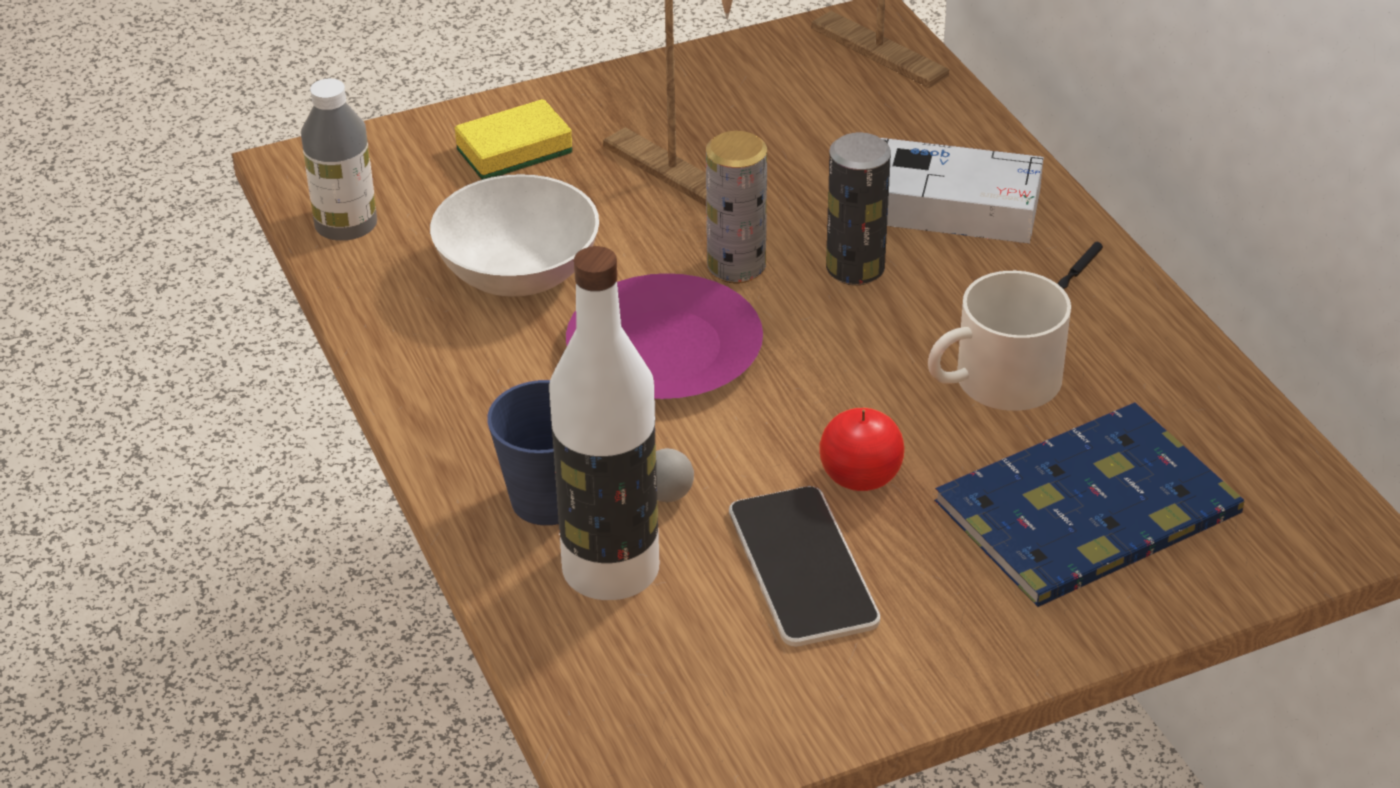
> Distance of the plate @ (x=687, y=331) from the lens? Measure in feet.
6.6 feet
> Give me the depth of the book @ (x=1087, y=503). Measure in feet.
6.0 feet
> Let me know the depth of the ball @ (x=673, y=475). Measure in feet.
6.0 feet
